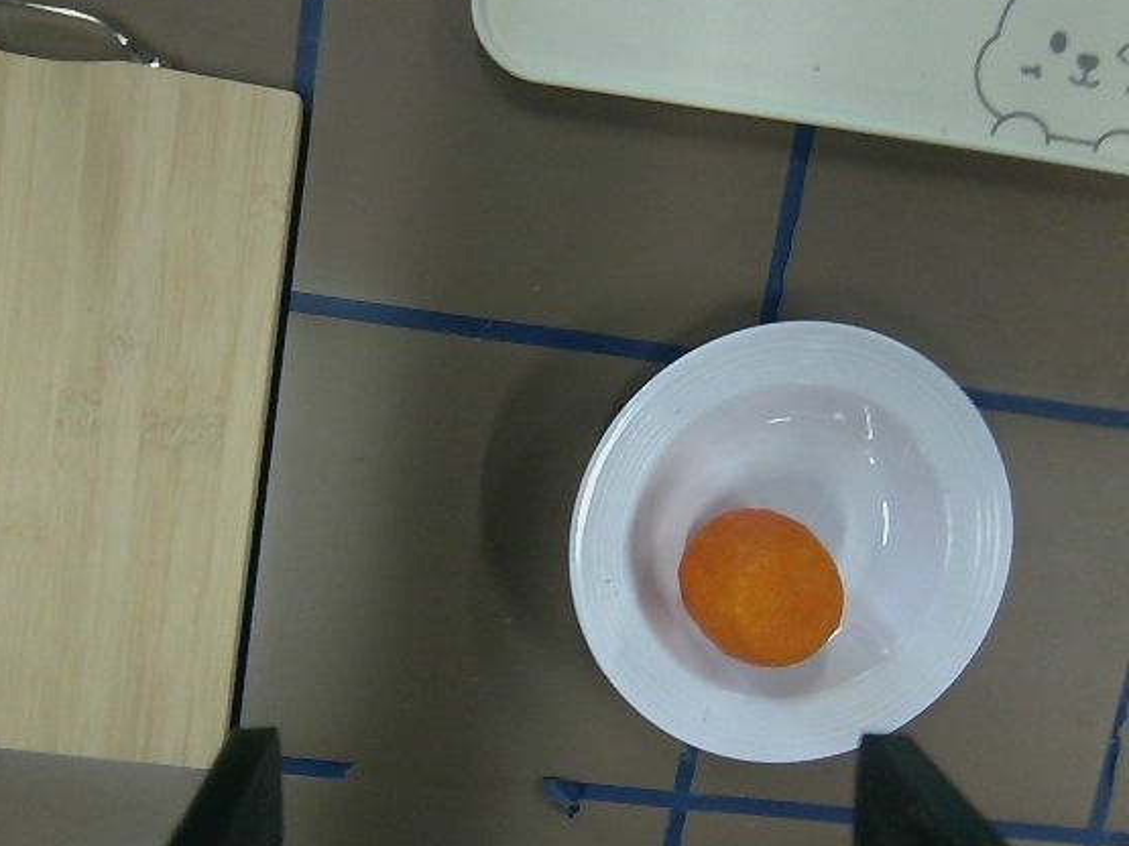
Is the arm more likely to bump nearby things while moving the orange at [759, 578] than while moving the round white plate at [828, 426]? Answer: no
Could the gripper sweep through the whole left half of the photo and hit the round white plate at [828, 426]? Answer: no
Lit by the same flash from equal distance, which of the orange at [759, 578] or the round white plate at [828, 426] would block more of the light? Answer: the round white plate
